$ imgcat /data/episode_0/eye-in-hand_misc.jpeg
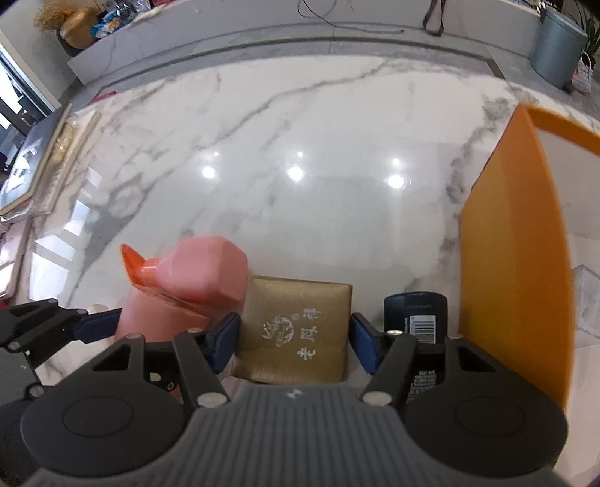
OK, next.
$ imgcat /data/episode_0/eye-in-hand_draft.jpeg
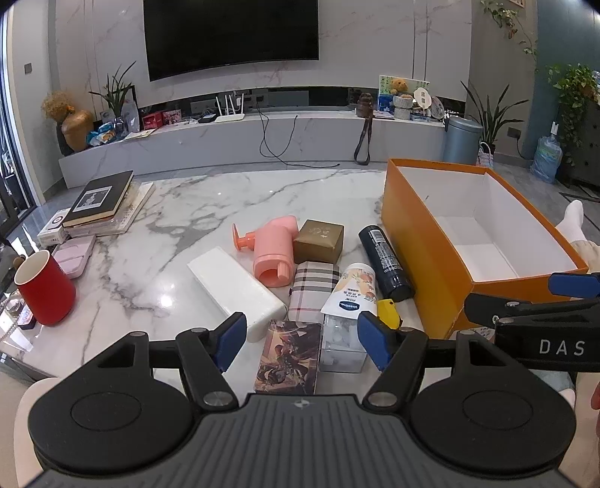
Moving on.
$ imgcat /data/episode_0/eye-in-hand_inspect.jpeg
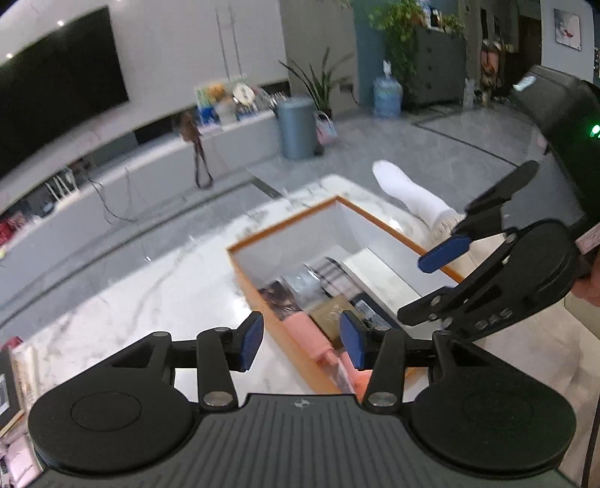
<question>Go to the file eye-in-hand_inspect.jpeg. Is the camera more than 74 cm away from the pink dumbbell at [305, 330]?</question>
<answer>No.</answer>
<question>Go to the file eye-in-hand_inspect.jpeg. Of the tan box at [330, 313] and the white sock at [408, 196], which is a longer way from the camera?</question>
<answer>It would be the white sock.</answer>
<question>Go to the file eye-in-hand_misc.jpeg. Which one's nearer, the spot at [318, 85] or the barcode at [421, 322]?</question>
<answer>It looks like the barcode at [421, 322] is nearer.</answer>
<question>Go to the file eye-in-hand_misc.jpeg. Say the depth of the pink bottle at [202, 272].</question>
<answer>It's roughly 16.7 cm from the lens.</answer>
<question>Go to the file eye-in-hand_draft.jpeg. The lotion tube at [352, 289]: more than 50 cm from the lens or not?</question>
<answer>No.</answer>
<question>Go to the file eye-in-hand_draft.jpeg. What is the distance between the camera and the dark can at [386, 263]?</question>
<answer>Its depth is about 36.2 cm.</answer>
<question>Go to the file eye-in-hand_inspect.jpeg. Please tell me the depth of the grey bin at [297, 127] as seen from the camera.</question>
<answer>Roughly 167.6 cm.</answer>
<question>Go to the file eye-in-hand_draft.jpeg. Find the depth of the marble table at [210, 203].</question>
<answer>Its depth is about 56.7 cm.</answer>
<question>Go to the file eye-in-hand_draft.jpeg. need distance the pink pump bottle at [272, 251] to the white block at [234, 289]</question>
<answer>They're about 6.6 cm apart.</answer>
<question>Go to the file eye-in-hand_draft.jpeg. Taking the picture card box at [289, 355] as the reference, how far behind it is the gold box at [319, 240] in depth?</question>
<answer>Approximately 11.4 cm.</answer>
